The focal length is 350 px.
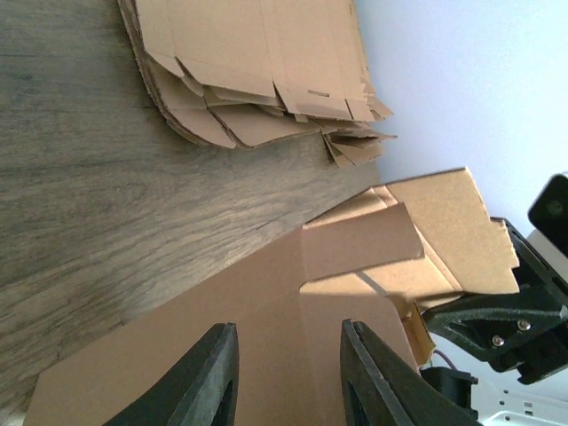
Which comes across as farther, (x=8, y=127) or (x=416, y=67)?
(x=416, y=67)

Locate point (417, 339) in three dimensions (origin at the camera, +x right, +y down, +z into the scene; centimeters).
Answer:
(7.1, 6.7, 18.9)

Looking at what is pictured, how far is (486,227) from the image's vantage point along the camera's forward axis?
0.138 meters

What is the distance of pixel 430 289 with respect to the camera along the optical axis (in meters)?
0.191

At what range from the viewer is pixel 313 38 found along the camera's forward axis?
48.5 cm

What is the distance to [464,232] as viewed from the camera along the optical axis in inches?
5.69

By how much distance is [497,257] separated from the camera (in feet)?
0.517

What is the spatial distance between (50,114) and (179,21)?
0.471ft

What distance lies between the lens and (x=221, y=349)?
79mm

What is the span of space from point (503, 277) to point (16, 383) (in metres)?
0.282

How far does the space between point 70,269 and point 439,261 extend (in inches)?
9.17

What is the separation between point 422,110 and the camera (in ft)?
2.334

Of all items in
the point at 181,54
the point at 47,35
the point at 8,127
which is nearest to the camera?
the point at 8,127

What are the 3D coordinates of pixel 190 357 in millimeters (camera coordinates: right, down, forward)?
(-20, 29, 72)

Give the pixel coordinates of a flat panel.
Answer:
(293, 311)

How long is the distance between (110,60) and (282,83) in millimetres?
198

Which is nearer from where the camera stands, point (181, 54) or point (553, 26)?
point (181, 54)

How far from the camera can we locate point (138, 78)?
29.8cm
